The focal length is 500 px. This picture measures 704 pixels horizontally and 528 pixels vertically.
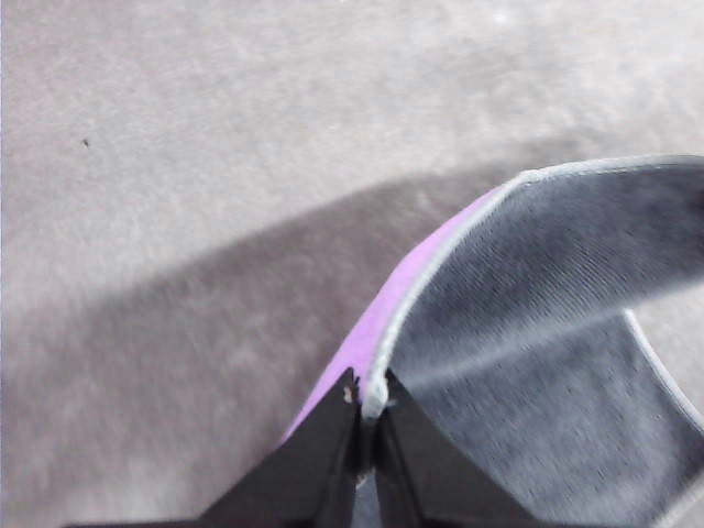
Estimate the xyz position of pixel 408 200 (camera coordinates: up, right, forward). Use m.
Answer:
(0.032, 0.022, 0.257)

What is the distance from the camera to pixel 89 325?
18.7 cm

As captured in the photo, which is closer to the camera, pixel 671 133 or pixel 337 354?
pixel 337 354

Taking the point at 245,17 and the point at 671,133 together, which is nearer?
the point at 245,17

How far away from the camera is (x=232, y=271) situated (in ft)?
0.697

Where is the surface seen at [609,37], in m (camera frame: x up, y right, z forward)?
(0.165, 0.178, 0.368)

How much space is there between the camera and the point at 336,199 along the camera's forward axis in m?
0.241

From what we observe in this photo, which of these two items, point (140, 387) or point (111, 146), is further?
point (111, 146)

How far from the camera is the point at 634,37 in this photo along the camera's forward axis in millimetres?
379

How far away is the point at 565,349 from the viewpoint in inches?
10.05

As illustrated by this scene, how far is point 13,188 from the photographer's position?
192 millimetres

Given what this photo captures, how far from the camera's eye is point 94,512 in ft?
0.557

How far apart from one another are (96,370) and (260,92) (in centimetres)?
14.5

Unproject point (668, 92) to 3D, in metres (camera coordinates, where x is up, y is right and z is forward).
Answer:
(0.126, 0.224, 0.372)

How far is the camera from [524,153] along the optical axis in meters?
0.298

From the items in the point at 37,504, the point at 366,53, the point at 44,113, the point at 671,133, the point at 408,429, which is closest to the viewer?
the point at 408,429

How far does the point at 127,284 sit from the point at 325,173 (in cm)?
10.2

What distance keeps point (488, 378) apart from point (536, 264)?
60 millimetres

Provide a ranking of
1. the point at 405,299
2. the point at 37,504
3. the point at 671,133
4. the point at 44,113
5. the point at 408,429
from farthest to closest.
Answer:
the point at 671,133
the point at 44,113
the point at 37,504
the point at 405,299
the point at 408,429

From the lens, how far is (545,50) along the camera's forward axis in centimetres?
33.5

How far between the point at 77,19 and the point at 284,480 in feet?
0.767

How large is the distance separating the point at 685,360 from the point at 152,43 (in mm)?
330
